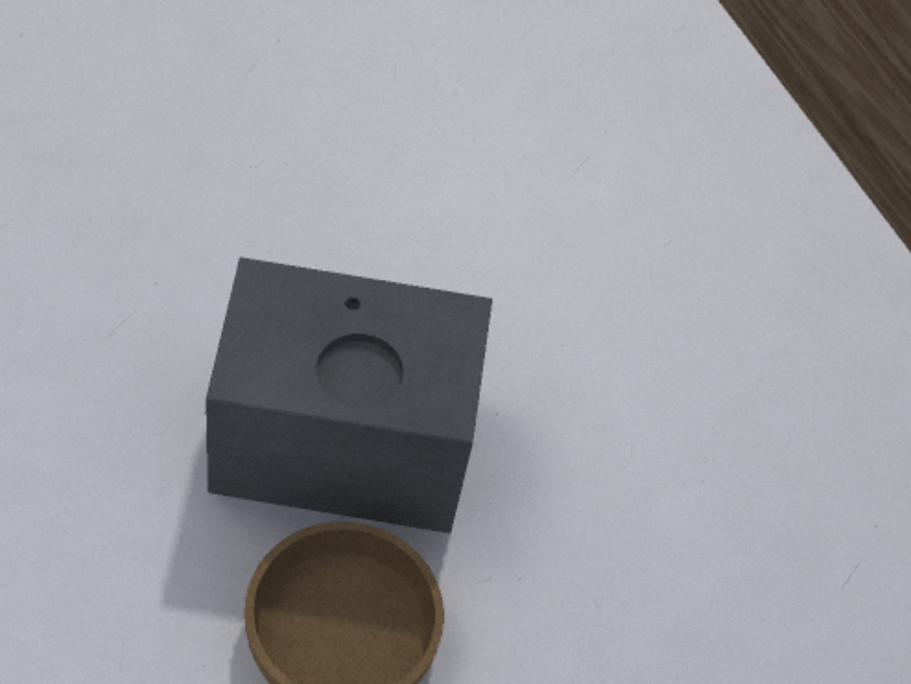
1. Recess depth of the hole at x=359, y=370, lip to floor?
approximately 0.5cm
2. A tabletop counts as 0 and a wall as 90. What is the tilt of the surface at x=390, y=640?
approximately 0°
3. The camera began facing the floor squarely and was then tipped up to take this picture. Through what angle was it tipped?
approximately 34°
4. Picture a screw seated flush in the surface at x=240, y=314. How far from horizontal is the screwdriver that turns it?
approximately 90°
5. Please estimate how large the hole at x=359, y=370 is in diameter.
approximately 3.1cm
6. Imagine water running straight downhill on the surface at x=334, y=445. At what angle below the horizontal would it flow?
approximately 90°
